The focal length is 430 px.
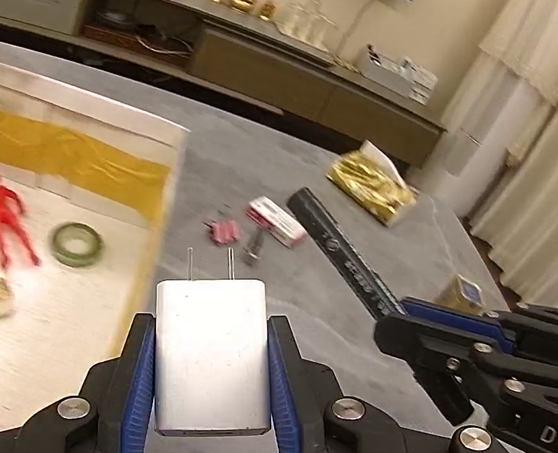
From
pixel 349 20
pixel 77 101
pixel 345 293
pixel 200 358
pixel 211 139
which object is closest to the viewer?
pixel 200 358

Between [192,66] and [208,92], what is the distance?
0.166 meters

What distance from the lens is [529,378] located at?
0.128 meters

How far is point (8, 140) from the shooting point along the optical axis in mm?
349

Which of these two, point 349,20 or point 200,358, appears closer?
point 200,358

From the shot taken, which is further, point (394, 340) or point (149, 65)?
point (149, 65)

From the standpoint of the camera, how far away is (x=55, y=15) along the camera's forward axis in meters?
1.389

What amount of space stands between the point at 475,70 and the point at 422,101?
1.102ft

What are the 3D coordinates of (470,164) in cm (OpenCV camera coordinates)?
(93.5, -28.6, 191.8)

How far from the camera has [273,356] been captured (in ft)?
0.346

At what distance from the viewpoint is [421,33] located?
1.938 metres

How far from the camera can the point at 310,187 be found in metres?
0.663

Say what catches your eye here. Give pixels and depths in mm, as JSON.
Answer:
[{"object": "white USB charger plug", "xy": [212, 354], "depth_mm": 107}, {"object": "green tape roll", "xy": [77, 243], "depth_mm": 355}]

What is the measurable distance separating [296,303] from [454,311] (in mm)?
274

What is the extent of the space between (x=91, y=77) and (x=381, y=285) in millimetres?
621

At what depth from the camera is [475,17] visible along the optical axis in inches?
74.58

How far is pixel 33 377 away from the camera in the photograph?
25.1 centimetres

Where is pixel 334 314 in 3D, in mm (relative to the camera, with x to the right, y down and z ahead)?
(62, 95, 460)
